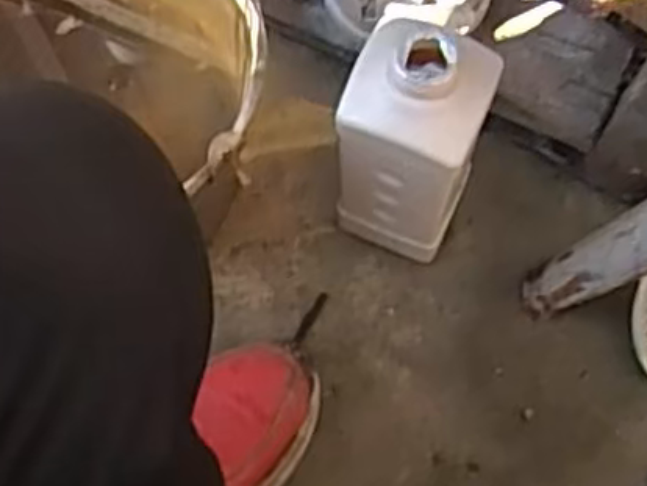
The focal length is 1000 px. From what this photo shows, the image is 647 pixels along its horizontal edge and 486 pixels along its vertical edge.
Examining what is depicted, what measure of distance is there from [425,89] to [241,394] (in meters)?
0.248

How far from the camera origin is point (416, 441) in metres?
0.702

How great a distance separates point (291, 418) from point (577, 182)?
0.282m

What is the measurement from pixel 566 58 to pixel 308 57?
20.3cm

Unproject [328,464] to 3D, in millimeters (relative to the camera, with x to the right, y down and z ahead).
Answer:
(4, 153, 698)

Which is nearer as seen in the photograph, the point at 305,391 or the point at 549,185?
the point at 305,391

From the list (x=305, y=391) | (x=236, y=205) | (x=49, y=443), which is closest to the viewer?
(x=49, y=443)

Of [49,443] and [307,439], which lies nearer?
[49,443]

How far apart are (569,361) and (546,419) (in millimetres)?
45

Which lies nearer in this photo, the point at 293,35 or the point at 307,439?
the point at 307,439

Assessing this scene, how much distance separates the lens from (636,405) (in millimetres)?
706

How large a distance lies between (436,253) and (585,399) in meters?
0.147

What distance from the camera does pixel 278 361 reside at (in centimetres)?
68.0

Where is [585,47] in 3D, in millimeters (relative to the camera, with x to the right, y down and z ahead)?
(191, -143, 716)

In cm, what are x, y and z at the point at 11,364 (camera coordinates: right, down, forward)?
(-9.4, 3.7, 30.6)

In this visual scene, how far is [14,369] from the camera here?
306 millimetres

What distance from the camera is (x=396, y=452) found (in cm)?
69.9

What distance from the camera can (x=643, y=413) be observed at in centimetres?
70.4

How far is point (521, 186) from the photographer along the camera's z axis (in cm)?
76.0

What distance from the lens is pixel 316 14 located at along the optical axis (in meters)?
0.760

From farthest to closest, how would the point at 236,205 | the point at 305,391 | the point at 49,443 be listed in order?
the point at 236,205
the point at 305,391
the point at 49,443

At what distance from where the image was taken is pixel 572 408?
27.79 inches

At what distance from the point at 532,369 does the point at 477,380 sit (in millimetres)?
40
